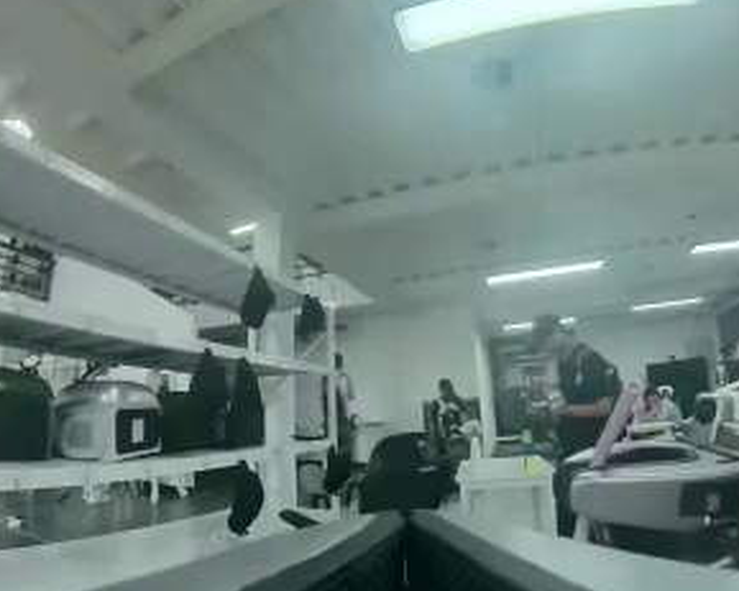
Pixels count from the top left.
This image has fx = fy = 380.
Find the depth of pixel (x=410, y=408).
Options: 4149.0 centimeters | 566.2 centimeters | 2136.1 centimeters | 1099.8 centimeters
566.2 centimeters
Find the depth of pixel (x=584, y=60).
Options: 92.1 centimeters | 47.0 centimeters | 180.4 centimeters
180.4 centimeters
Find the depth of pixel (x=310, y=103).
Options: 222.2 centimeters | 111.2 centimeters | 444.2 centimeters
222.2 centimeters
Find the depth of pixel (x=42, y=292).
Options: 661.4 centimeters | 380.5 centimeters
661.4 centimeters
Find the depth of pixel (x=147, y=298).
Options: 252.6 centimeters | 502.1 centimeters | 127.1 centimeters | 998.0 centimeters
502.1 centimeters
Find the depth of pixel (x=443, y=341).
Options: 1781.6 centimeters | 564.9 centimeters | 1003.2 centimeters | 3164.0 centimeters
564.9 centimeters
